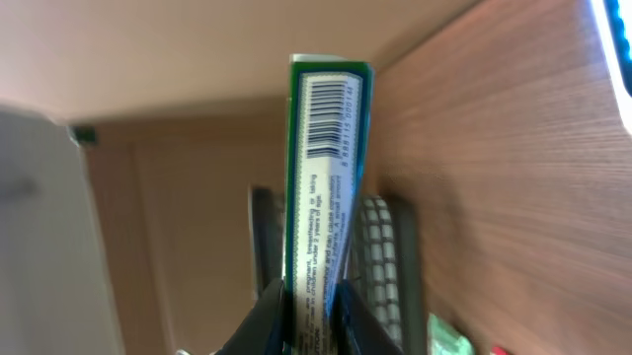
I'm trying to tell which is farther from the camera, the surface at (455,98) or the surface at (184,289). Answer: the surface at (184,289)
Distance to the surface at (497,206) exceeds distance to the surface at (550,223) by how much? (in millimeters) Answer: 67 mm
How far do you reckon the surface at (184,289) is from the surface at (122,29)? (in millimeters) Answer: 761 mm
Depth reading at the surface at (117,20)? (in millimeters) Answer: 349 mm
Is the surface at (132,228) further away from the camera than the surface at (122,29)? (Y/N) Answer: Y
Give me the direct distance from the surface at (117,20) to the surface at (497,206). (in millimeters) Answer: 460 mm
